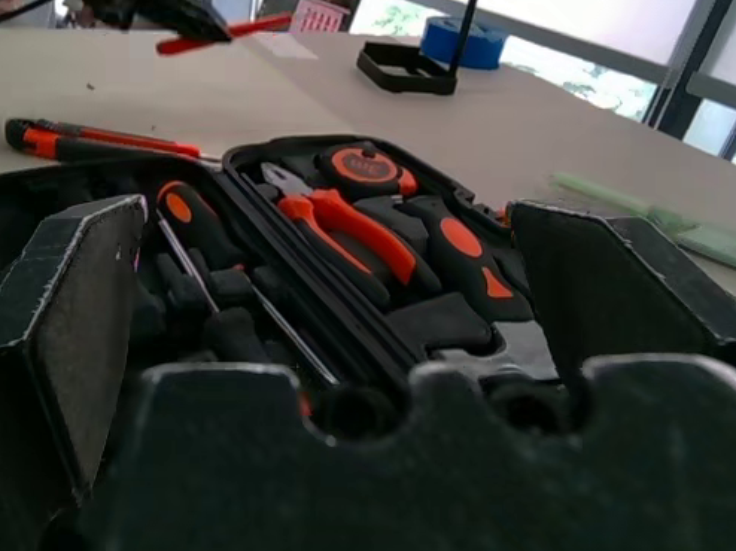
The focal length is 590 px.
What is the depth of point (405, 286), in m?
0.303
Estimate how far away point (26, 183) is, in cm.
32.7
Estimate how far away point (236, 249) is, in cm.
29.9
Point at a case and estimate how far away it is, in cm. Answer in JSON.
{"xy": [73, 423], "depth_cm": 6.5}
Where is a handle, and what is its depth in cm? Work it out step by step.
Position in the image: (195, 222)
Edge pixels: (182, 240), (216, 216)
Apparent size = √((216 − 182)² + (240 − 216)²) = 42 px
Real size ≈ 2.3 cm
Depth = focal length × real size ÷ apparent size = 590 × 2.3 ÷ 42 = 32.3 cm
